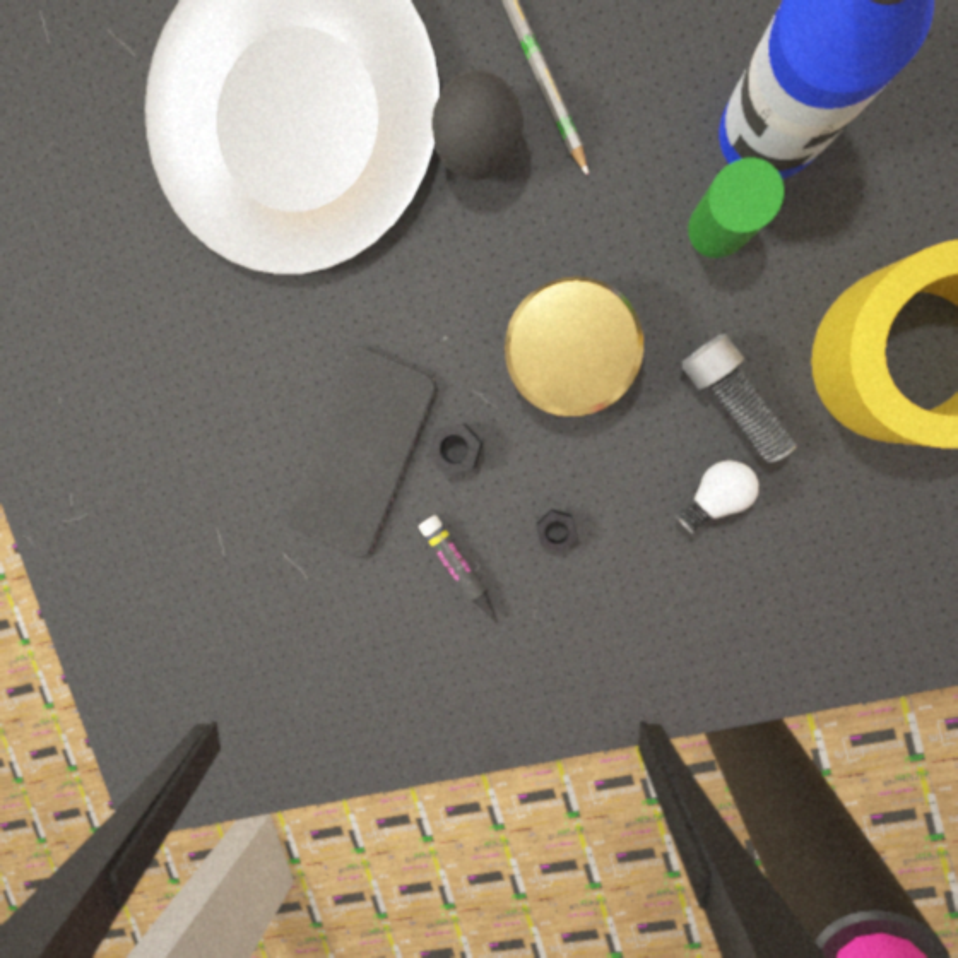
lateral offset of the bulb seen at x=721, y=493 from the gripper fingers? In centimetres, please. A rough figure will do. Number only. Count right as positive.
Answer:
+16
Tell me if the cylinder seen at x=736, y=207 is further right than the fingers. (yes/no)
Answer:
yes
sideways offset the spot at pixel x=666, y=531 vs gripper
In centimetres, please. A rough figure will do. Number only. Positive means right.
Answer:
+14
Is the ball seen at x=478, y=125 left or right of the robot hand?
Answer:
right
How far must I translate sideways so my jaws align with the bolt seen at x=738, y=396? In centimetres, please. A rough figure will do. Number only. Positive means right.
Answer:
+17
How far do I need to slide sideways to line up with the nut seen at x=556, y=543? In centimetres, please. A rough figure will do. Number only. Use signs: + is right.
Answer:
+7
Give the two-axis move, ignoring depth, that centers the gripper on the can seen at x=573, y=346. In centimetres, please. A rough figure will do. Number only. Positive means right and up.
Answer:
[+7, +8]
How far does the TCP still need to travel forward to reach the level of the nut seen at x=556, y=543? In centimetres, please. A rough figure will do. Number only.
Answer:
25
